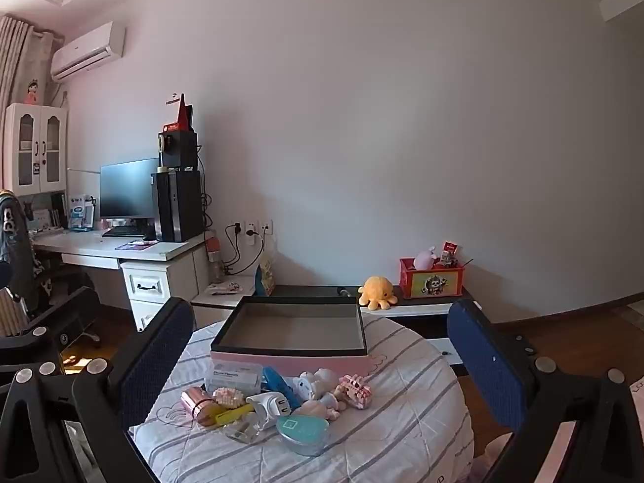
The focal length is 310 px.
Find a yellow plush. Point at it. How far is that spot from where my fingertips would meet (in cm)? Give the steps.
Where the fingertips would meet: at (320, 299), depth ≈ 12.9 cm
Yellow plush: at (377, 290), depth ≈ 143.3 cm
Forward = object depth − fingertip depth = 143.3 − 12.9 = 130.4 cm
Right of the fingertips ≈ 28.7 cm
Down from the fingertips ≈ 33.0 cm
Distance = √(forward² + right² + down²) = √(130.4² + 28.7² + 33.0²) = 137.5 cm
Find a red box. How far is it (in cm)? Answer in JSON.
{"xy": [435, 283], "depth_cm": 148.5}
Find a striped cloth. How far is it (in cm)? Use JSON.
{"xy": [393, 457], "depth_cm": 28.8}
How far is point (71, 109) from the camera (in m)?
1.832
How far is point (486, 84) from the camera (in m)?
1.529
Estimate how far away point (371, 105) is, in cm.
162.0
